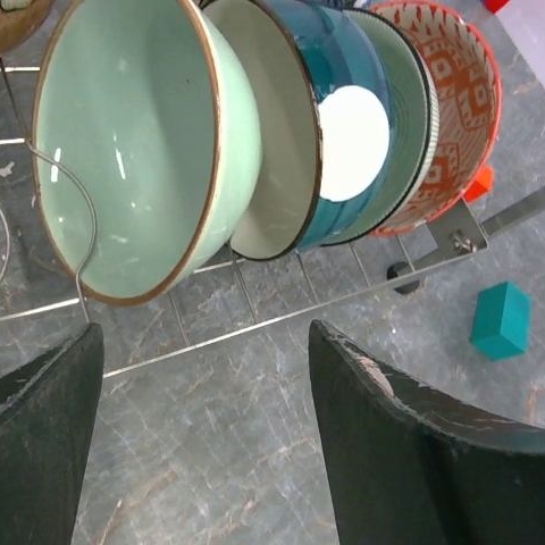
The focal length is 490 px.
Left or right of the claw is the pale green bowl at 144,122?
Left
how far the teal bowl at 301,45 from gripper fingers
A rough figure will do. Say it as you would aloud.
Ten centimetres
gripper pushed 21 centimetres where it points... still short of the pale green bowl at 144,122?
No
How far forward of the tool tip is the red-patterned bowl at 449,40, along the tool axis? A rough figure will do. Say it as you would aloud.
Fifteen centimetres
